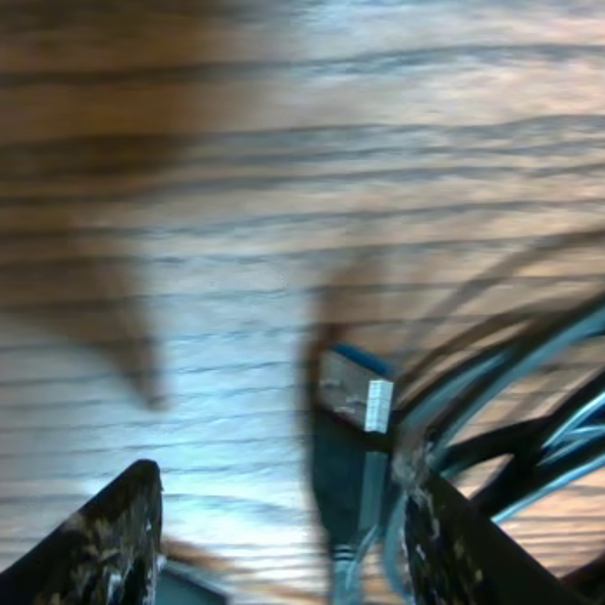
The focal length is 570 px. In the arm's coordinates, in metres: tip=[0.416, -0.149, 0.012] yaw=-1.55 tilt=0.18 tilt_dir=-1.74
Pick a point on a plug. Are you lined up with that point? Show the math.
Plug: pixel (353, 381)
Where the gripper would land: (271, 419)
Offset right in the picture ≈ 0.014 m
Offset up in the picture ≈ 0.012 m
Picture right, in the arm's axes = (cos(yaw), sin(yaw)) = (cos(-1.55), sin(-1.55)) = (0.021, -1.000)
Picture up, in the arm's axes = (-sin(yaw), cos(yaw)) = (1.000, 0.021)
Move = offset right · picture right + offset up · picture up = 0.014 · (0.021, -1.000) + 0.012 · (1.000, 0.021) = (0.012, -0.014) m
New position = tip + move = (0.416, -0.149) + (0.012, -0.014) = (0.428, -0.163) m
Distance to move = √(0.012² + (-0.014)²) = 0.018 m
Lined up (within 0.02 m)? 0.018 < 0.02, so yes
